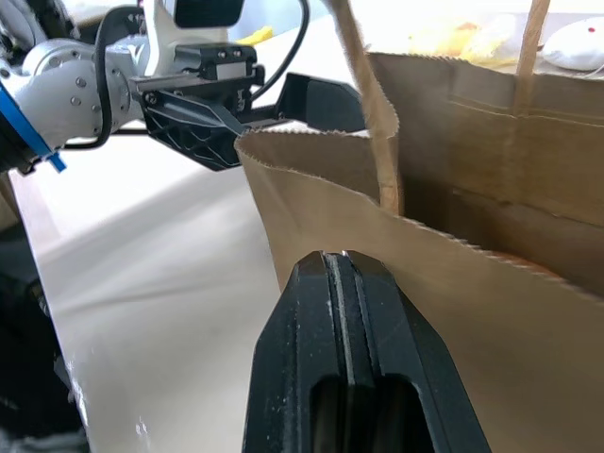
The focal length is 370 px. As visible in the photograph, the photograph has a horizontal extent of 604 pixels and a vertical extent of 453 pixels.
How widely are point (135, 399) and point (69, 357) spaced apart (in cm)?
6.7

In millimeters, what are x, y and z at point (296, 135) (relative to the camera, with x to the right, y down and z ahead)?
(0, -31, 126)

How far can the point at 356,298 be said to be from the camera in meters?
0.07

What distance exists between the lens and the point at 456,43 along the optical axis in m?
0.47

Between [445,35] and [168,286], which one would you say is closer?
[168,286]

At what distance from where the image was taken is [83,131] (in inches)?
9.22

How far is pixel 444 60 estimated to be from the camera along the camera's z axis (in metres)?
0.14

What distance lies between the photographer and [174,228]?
0.33m

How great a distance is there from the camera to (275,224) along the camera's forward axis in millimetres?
121

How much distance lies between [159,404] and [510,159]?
214 mm

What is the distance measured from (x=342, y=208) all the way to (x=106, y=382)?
0.21 meters

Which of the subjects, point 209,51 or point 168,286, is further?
point 168,286

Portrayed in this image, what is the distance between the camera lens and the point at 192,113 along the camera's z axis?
17.2 cm

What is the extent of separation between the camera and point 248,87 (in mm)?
224

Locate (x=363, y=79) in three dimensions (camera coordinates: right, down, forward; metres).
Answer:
(0.013, -0.028, 0.070)

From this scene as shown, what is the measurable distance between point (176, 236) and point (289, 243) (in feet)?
0.73

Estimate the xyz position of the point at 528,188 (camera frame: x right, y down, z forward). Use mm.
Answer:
(95, -16, 150)

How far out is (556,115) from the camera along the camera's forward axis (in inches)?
5.00

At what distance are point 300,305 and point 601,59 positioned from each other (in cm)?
49.6

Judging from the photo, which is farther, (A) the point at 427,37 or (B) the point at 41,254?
(A) the point at 427,37

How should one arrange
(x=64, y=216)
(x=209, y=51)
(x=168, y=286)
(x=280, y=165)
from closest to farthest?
(x=280, y=165) < (x=209, y=51) < (x=168, y=286) < (x=64, y=216)

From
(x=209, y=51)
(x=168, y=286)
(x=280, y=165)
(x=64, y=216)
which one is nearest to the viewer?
(x=280, y=165)

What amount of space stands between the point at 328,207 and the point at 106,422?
7.63 inches
